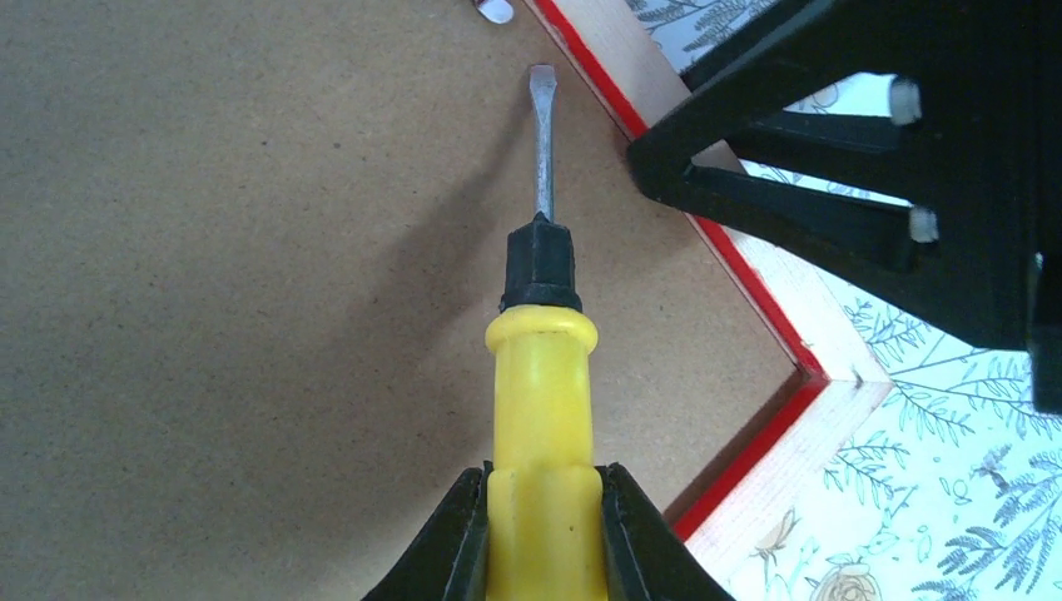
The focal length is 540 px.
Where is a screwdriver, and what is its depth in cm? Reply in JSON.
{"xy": [544, 481], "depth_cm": 7.9}
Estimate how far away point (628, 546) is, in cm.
6.4
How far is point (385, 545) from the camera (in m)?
0.120
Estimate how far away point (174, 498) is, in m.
0.109
